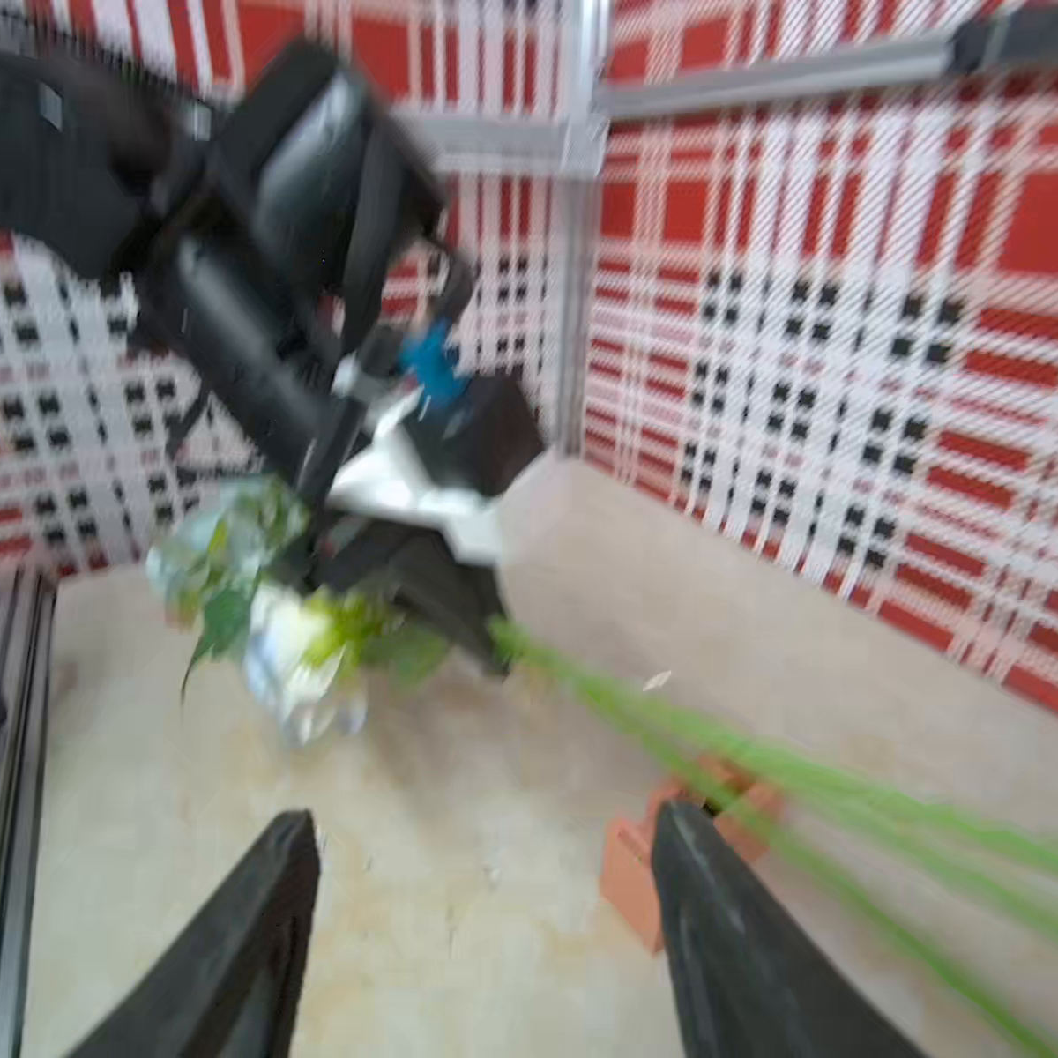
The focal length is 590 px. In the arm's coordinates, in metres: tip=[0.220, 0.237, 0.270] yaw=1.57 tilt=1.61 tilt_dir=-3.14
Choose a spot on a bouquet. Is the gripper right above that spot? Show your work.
Bouquet: pixel (296, 660)
Going straight down, the gripper lands: below the picture
Gap right in the picture ≈ -0.089 m
Gap up in the picture ≈ 0.172 m
Picture right, in the arm's axes = (cos(yaw), sin(yaw)) = (cos(1.57), sin(1.57)) = (0.001, 1.000)
Picture up, in the arm's axes = (-sin(yaw), cos(yaw)) = (-1.000, 0.001)
Move = gap right * picture right + gap up * picture up = -0.089 * (0.001, 1.000) + 0.172 * (-1.000, 0.001) = (-0.172, -0.089) m
New position = tip + move = (0.220, 0.237) + (-0.172, -0.089) = (0.048, 0.148) m
Distance to move = sqrt((-0.172)^2 + (-0.089)^2) = 0.194 m
Lined up (within 0.02 m)? 0.194 >= 0.02, so no
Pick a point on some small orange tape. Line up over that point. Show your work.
Small orange tape: pixel (630, 869)
Going straight down, the gripper lands: below the picture
Gap right in the picture ≈ 0.088 m
Gap up in the picture ≈ 0.162 m
Picture right, in the arm's axes = (cos(yaw), sin(yaw)) = (cos(1.57), sin(1.57)) = (0.001, 1.000)
Picture up, in the arm's axes = (-sin(yaw), cos(yaw)) = (-1.000, 0.001)
Move = gap right * picture right + gap up * picture up = 0.088 * (0.001, 1.000) + 0.162 * (-1.000, 0.001) = (-0.162, 0.088) m
New position = tip + move = (0.220, 0.237) + (-0.162, 0.088) = (0.058, 0.325) m
Distance to move = sqrt((-0.162)^2 + 0.088^2) = 0.184 m
Lined up to begin with (within 0.02 m)? 0.184 >= 0.02, so no
